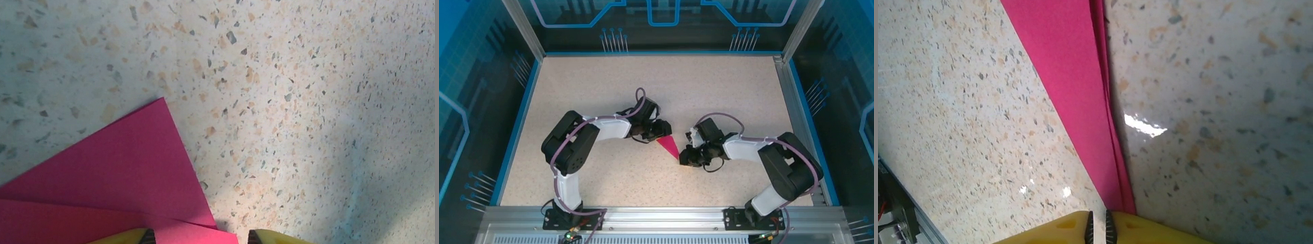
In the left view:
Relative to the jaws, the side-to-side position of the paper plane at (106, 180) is 26 mm left.
